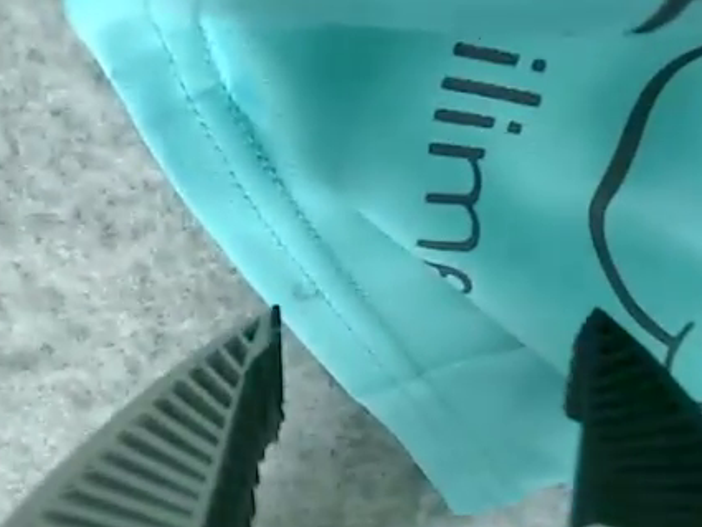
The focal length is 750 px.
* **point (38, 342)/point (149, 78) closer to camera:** Point (149, 78).
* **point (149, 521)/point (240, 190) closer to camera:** Point (149, 521).
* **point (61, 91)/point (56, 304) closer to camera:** Point (61, 91).
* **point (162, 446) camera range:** 3.8 inches.
